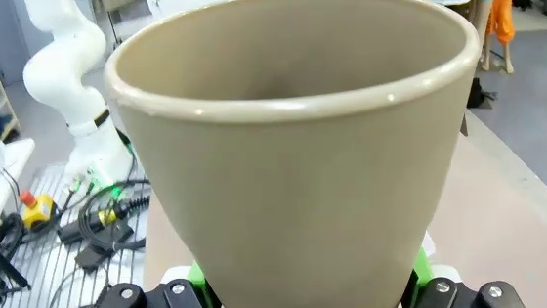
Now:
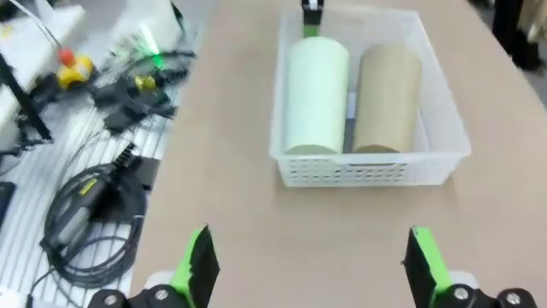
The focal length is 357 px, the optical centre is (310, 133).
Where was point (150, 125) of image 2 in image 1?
[121, 260]
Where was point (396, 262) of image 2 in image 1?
out of view
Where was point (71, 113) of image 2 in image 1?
[41, 254]
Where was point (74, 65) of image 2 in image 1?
[35, 204]
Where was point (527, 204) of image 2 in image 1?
[499, 268]
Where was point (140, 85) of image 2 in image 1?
[102, 219]
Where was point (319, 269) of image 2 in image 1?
out of view
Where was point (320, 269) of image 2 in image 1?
out of view
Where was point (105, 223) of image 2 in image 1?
out of view
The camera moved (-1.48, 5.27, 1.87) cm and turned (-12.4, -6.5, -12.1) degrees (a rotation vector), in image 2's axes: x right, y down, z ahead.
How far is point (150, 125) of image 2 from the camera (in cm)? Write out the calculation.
In image 1: (121, 260)
Lens distortion: too large to triangulate
Depth ≈ 67.5 cm
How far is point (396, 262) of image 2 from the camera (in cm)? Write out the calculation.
In image 1: out of view, so can't triangulate
Depth ≈ 34.7 cm
